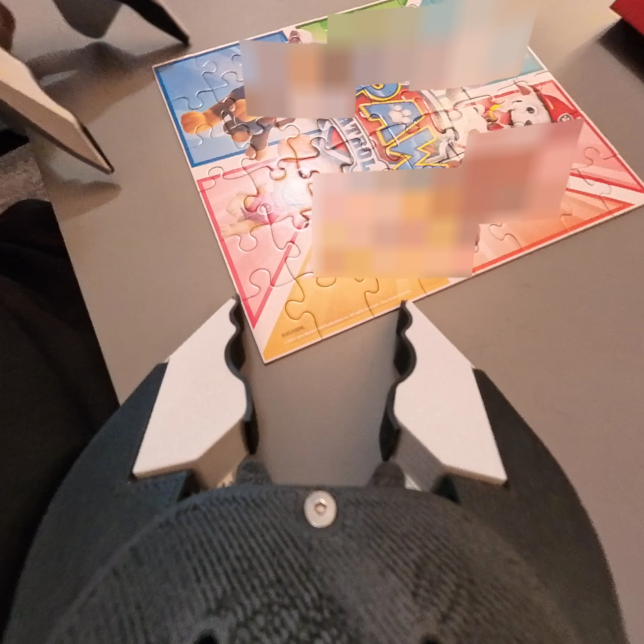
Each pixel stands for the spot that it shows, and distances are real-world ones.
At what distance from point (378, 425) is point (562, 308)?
125 mm

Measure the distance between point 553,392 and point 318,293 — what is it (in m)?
0.136

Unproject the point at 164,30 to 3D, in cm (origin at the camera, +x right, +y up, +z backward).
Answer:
(-11.2, 20.8, -19.2)

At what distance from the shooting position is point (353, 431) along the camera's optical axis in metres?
0.137

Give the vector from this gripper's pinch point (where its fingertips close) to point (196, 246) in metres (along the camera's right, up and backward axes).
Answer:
(-0.075, 0.031, -0.009)

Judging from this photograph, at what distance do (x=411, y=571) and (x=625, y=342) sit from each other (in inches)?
7.44

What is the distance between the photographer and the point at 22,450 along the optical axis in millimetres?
119

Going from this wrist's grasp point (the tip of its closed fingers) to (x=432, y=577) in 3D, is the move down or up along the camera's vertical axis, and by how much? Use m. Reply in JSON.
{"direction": "down", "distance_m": 0.054}

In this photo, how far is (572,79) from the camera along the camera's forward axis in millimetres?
197

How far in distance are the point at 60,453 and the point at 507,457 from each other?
180 mm

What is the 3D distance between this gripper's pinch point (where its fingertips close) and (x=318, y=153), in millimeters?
101

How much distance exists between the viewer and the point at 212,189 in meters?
0.171

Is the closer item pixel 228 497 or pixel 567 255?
pixel 228 497

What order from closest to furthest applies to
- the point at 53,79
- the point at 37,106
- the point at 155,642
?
the point at 155,642 → the point at 37,106 → the point at 53,79

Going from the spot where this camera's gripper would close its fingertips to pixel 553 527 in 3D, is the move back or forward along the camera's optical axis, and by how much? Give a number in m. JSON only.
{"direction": "back", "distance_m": 0.102}

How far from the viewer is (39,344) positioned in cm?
14.2

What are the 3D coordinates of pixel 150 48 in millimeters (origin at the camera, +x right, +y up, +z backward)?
(-127, 203, -200)

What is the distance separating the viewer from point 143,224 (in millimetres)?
165

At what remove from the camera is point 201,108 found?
0.614 feet

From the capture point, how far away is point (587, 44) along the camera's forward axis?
0.206 metres

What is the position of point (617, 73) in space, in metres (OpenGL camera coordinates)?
(0.217, 0.183, -0.199)

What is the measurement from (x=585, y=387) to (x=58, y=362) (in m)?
0.278

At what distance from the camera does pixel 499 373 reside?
0.145m

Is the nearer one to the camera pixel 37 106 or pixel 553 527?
pixel 553 527

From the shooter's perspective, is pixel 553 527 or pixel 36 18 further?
pixel 36 18

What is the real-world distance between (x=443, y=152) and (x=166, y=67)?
0.207 meters

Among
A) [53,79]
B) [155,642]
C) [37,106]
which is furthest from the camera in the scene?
[53,79]
